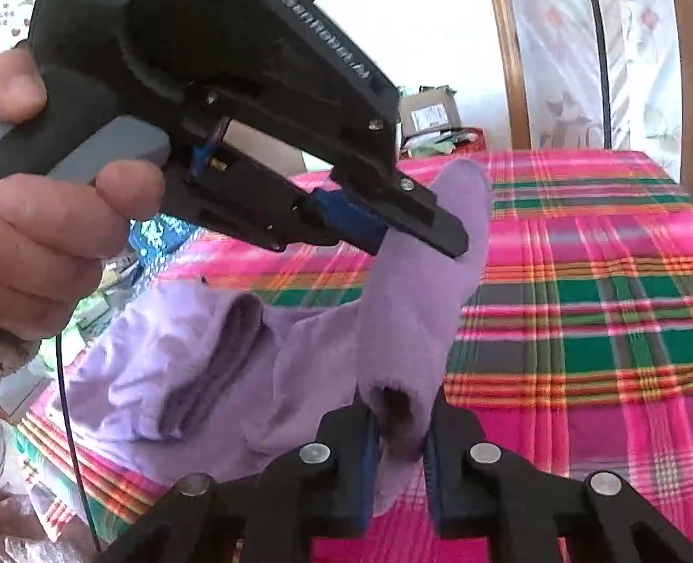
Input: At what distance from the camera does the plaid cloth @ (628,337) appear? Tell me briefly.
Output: The camera sees the plaid cloth @ (628,337) at a depth of 22.6 centimeters.
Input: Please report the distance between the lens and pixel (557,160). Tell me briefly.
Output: Relative to the camera, pixel (557,160) sits at a depth of 57.4 centimeters.
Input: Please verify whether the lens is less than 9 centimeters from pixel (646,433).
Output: no
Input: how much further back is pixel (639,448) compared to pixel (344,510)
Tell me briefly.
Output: From the viewpoint, pixel (639,448) is farther than pixel (344,510) by approximately 9.0 centimeters.
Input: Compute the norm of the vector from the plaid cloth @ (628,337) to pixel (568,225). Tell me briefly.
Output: The segment joining the plaid cloth @ (628,337) and pixel (568,225) has a length of 18.7 centimeters.
